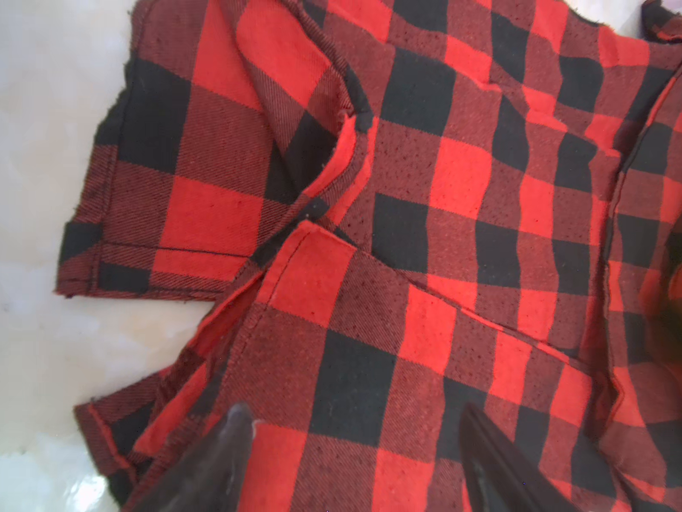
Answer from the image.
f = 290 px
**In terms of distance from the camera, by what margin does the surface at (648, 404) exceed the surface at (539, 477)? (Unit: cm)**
15.0 centimetres

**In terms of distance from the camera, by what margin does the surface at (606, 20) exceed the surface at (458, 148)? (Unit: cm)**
8.5 centimetres

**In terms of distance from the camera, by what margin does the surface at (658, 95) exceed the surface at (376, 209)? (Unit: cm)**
7.3 centimetres

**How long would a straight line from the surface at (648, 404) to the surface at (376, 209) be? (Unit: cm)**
26.0 centimetres

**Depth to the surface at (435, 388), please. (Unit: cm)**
15.3 centimetres

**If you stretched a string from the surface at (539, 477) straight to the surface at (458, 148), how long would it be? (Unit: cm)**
15.7 centimetres

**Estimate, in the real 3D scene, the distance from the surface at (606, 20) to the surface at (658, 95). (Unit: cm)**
8.6 centimetres

